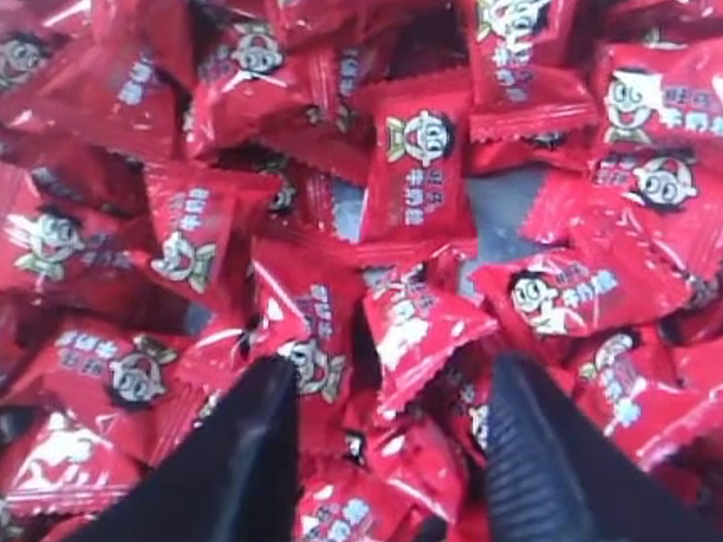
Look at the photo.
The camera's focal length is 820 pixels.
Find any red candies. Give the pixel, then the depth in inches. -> [418, 161], 7.3 in
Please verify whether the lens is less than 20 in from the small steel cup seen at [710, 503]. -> not visible
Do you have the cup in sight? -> no
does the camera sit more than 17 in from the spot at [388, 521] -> no
